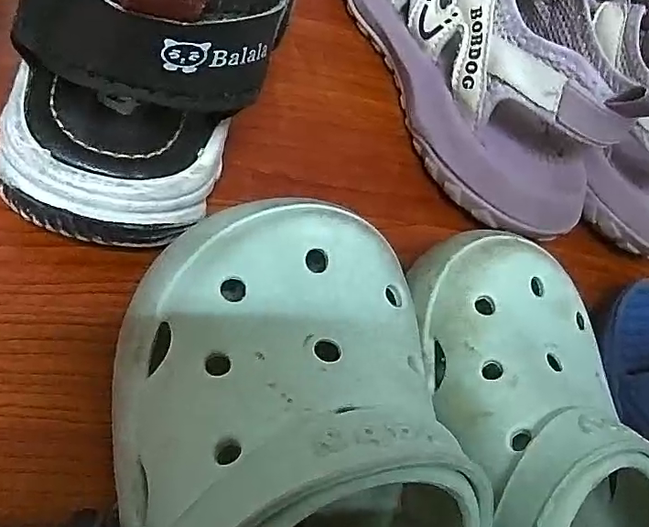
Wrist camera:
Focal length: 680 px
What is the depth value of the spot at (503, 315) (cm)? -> Looks like 19.8 centimetres.
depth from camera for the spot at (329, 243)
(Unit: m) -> 0.178 metres.
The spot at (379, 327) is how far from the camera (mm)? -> 172 millimetres or so.
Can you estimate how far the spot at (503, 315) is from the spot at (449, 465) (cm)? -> I get 7.6 centimetres.
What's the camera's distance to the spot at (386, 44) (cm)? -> The spot at (386, 44) sits about 28.9 centimetres away.
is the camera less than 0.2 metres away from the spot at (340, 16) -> no
